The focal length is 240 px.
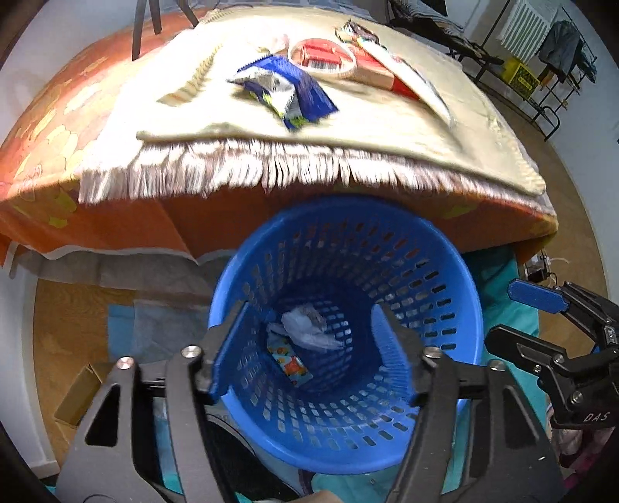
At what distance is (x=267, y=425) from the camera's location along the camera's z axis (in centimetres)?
14.3

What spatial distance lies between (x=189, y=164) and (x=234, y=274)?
0.279 feet

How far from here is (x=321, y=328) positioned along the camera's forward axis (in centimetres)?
37.1

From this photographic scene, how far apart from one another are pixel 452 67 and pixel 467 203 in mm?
468

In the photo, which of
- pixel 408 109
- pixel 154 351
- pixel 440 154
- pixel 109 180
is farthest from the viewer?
pixel 154 351

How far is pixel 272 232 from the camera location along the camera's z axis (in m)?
0.19

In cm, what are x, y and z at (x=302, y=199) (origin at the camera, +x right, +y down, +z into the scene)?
(-0.6, -3.4, 17.8)

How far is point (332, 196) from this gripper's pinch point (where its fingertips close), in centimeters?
9.9

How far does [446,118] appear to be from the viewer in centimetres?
17.3

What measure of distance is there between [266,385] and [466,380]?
0.25 meters

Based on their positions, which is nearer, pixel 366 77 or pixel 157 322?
pixel 366 77

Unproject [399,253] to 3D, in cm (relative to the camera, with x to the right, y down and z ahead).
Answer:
(10.3, 1.0, 26.4)

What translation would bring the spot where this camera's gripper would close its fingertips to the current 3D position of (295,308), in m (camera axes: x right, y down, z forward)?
(-0.023, 0.069, 0.247)

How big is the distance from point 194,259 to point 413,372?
0.940 feet

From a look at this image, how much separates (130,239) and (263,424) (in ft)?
0.81

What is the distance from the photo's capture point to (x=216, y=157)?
0.474 feet

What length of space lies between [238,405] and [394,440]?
0.476 feet

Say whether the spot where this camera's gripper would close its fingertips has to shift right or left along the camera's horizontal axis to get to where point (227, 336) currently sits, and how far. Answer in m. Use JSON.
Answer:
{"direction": "left", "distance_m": 0.035}

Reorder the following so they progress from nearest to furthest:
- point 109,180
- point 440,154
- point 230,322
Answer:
point 230,322, point 109,180, point 440,154

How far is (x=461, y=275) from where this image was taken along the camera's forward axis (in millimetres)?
207

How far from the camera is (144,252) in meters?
0.27

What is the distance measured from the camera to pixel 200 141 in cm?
14.5

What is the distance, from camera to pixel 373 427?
0.624 feet

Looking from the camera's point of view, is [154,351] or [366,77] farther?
[154,351]

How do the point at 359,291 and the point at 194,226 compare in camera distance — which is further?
the point at 359,291

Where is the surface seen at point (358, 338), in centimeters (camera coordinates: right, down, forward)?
(8.6, 16.5, 39.3)

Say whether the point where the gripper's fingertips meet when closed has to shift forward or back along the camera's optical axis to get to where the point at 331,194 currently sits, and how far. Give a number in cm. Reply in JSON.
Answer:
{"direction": "forward", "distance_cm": 6.3}
